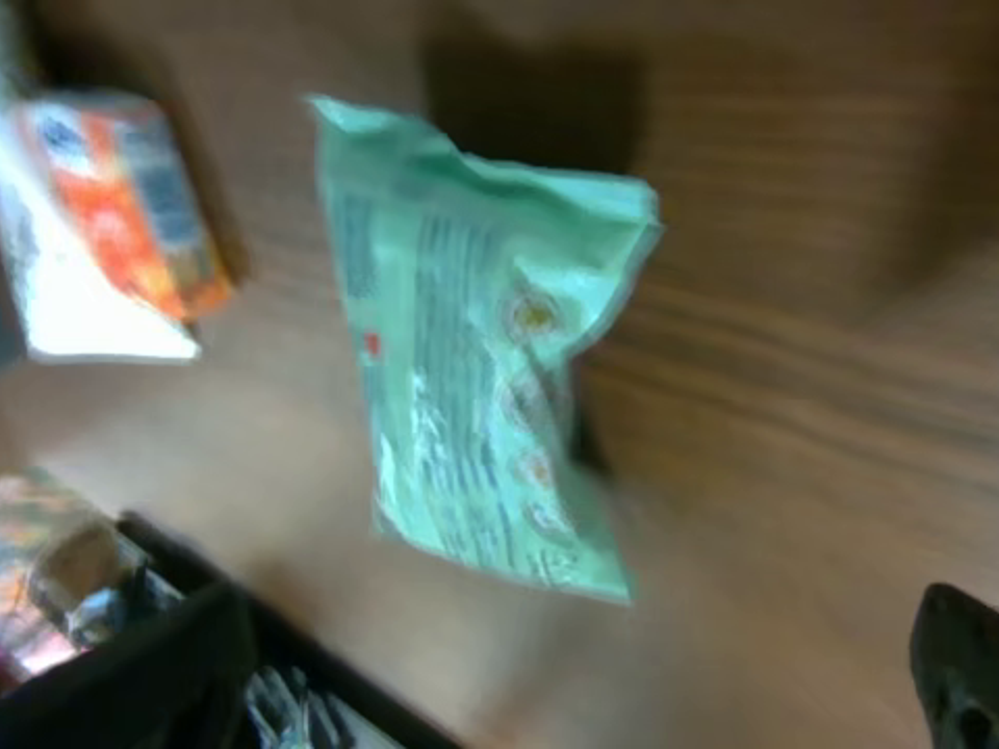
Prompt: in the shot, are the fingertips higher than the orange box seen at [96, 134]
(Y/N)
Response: N.

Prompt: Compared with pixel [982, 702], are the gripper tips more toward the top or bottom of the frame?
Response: Top.

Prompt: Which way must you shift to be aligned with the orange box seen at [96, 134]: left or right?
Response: Left.

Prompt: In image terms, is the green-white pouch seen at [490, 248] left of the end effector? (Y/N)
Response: Y.

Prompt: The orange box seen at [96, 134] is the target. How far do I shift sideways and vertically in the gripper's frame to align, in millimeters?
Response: Left by 155 millimeters, then up by 52 millimeters.

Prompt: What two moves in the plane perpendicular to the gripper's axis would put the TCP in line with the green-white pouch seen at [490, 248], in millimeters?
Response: Left by 15 millimeters, then up by 41 millimeters.

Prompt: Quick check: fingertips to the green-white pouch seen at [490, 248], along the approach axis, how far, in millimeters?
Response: ~47 millimeters.

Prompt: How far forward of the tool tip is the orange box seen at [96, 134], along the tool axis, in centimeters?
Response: ~15.5 centimeters.

